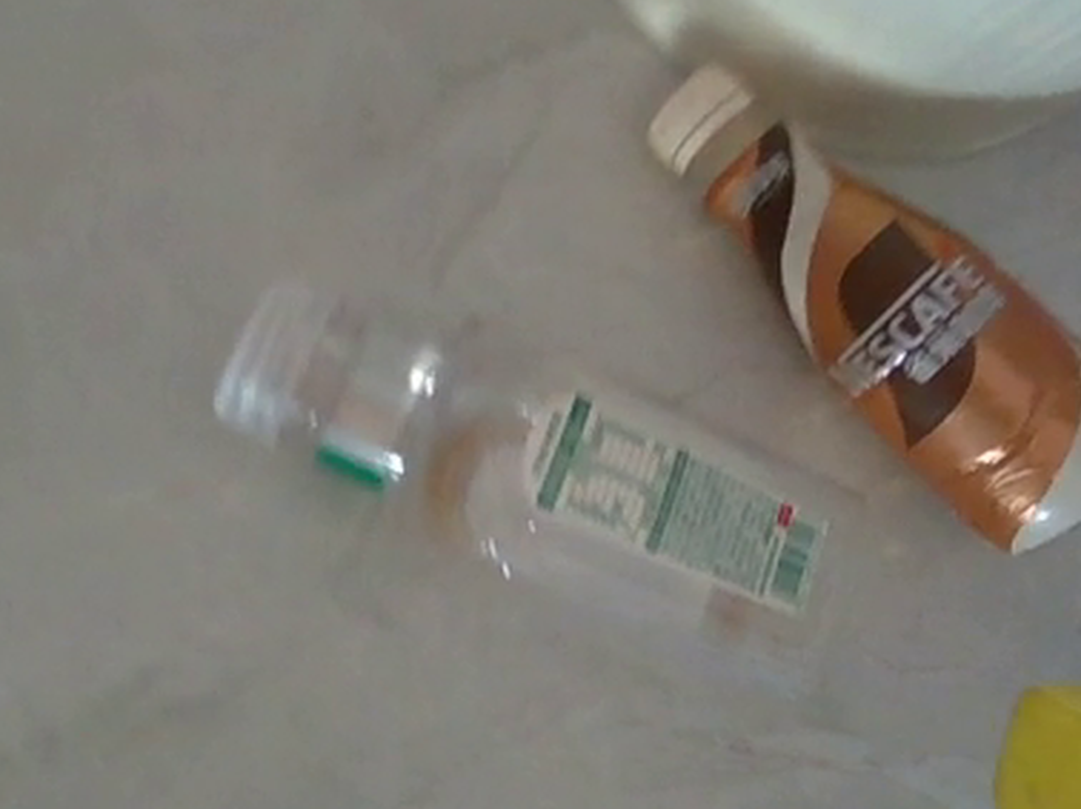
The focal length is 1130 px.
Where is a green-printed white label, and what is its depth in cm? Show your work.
Location: (613, 478)
Opposite edges: (529, 439), (817, 559)
Size in the image = √((817 − 529)² + (559 − 439)²) = 312 px
Actual size ≈ 7.6 cm
Distance from the camera = focal length × actual size ÷ size in the image = 1130 × 7.6 ÷ 312 = 27.5 cm
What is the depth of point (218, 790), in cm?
27.9
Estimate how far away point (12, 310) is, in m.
0.31
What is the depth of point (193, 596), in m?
0.29
